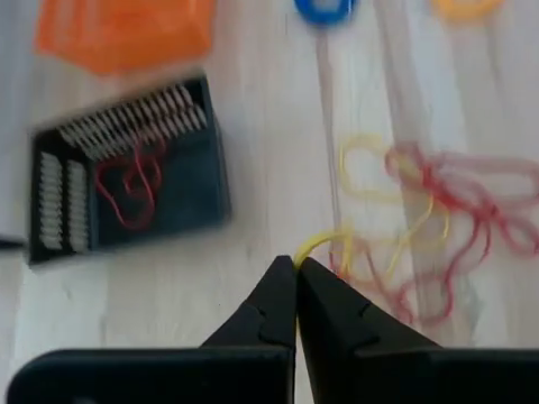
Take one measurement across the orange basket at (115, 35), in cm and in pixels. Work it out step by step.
Physical size ≈ 15.3 cm
Edge pixels: (36, 37), (211, 37)
Size in pixels = 211 - 36 = 175 px
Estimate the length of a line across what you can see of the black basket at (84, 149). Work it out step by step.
Physical size ≈ 11.0 cm
Edge pixels: (104, 106), (134, 243)
Size in pixels = sqrt((134 - 104)^2 + (243 - 106)^2) = 140 px
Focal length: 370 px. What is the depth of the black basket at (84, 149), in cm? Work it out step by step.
Distance from the camera = focal length * physical size / size in pixels = 370 * 11.0 / 140 = 29.1 cm
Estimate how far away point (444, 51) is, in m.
0.262
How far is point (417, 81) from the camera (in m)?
0.263
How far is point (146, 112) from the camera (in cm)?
27.9
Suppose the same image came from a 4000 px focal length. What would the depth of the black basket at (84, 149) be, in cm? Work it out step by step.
Distance from the camera = focal length * physical size / size in pixels = 4000 * 11.0 / 140 = 314.3 cm
